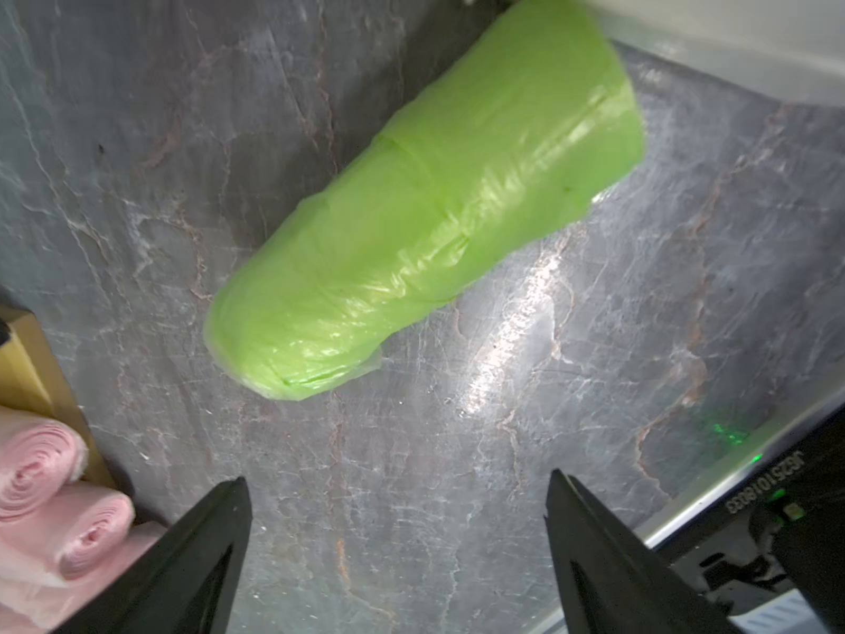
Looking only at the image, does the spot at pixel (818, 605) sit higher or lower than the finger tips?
lower
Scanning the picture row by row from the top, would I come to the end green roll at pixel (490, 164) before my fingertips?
yes
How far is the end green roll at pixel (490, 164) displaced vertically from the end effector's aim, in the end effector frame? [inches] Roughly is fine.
up 3 in
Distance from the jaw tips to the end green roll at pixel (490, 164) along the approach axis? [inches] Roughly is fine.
approximately 1 in
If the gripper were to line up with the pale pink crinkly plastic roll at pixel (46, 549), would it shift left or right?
left
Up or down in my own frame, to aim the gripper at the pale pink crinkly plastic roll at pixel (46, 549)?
down
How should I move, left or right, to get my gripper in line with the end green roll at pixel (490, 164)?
right
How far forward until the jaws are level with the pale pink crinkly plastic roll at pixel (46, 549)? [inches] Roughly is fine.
approximately 2 in
